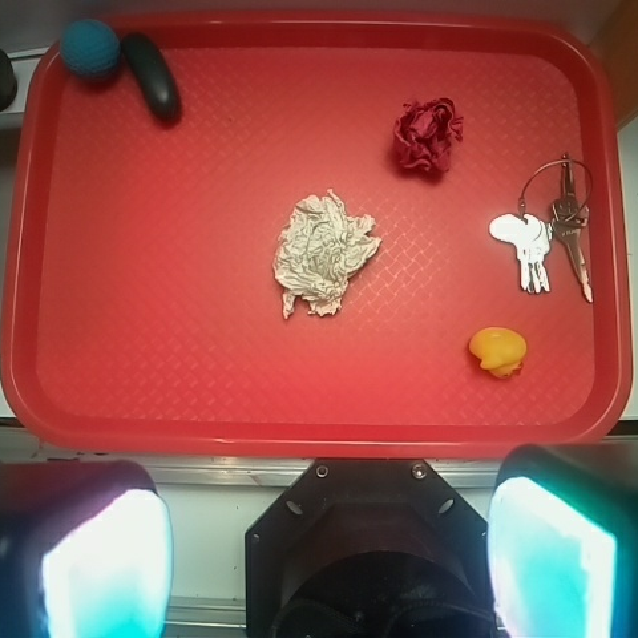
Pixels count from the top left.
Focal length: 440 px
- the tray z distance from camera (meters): 0.28
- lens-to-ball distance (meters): 0.29
